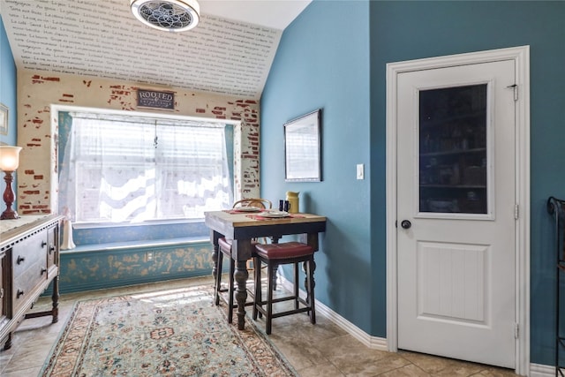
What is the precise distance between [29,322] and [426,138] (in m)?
3.51

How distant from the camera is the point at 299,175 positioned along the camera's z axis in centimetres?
324

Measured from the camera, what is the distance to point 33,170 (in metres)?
3.32

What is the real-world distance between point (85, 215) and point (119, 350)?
90.3 inches

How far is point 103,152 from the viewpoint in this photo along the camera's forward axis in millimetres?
3936

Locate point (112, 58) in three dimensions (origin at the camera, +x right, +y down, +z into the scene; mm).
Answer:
(-1903, -1453, 3434)

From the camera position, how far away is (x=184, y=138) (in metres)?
4.34

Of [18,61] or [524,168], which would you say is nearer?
[524,168]

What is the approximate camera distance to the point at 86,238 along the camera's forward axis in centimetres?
386

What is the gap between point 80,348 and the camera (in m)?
2.19

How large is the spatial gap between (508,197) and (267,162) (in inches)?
109

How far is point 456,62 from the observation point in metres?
2.01

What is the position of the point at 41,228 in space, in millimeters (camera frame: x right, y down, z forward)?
(-1650, 271, 2096)

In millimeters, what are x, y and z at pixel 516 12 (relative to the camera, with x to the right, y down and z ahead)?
(1447, -1085, 1894)

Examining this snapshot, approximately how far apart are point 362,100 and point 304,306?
6.38ft

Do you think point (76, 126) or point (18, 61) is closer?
point (18, 61)

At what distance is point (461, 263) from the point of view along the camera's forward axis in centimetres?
204

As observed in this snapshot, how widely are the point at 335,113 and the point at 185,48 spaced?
2.04 meters

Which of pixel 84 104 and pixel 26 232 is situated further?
pixel 84 104

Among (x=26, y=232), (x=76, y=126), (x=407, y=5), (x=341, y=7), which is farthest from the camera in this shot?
(x=76, y=126)

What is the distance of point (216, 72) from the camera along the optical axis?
12.8 ft

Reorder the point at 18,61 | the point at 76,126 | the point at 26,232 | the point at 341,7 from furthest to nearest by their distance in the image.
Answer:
the point at 76,126 → the point at 18,61 → the point at 341,7 → the point at 26,232

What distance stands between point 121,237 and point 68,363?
2181mm
